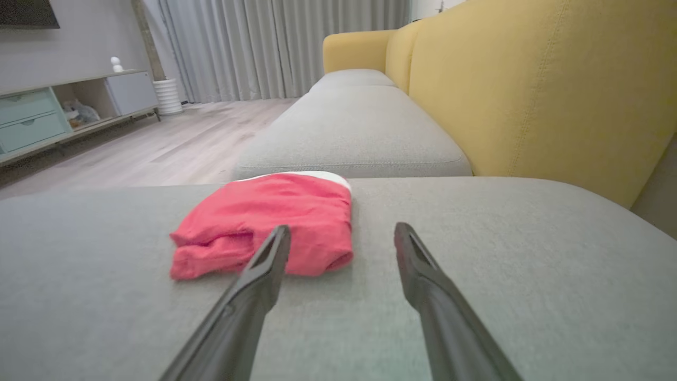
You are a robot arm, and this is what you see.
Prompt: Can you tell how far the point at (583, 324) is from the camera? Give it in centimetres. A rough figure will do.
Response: It's about 18 centimetres away.

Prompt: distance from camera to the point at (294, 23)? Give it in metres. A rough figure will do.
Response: It's 2.98 metres away.

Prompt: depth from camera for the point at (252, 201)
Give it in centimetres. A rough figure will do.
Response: Around 25 centimetres.

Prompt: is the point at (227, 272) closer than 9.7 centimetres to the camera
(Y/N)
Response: N.

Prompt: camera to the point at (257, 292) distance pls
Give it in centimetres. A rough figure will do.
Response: It's about 7 centimetres away.

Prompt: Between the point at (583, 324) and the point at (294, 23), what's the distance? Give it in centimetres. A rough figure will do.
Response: Looks like 367 centimetres.

